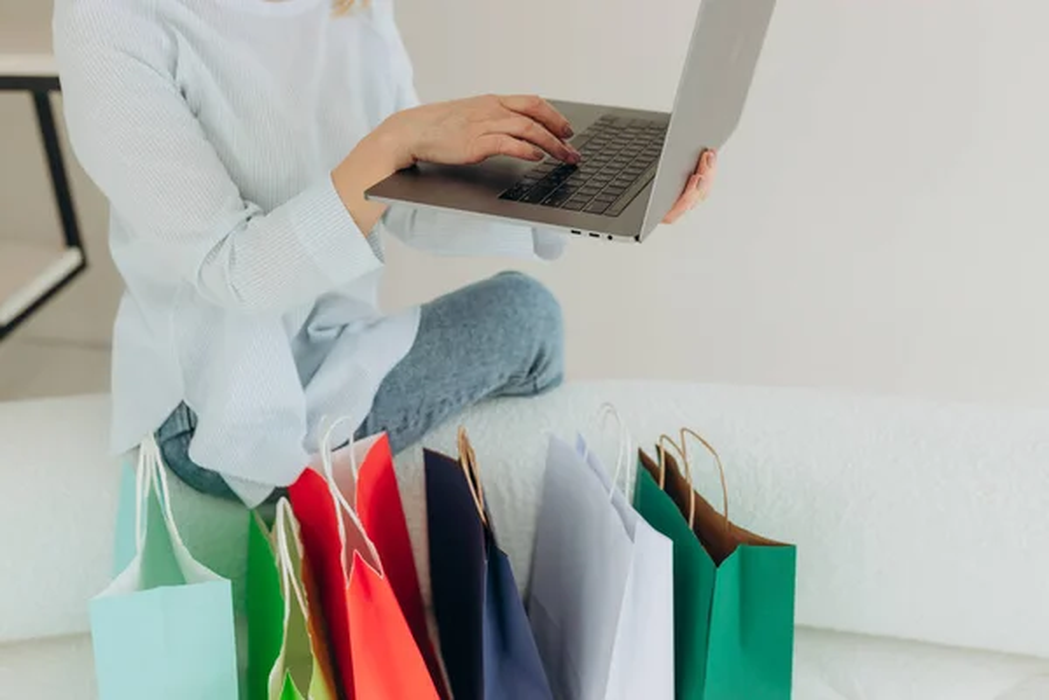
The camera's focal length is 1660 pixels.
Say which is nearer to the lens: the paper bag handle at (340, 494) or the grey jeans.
the paper bag handle

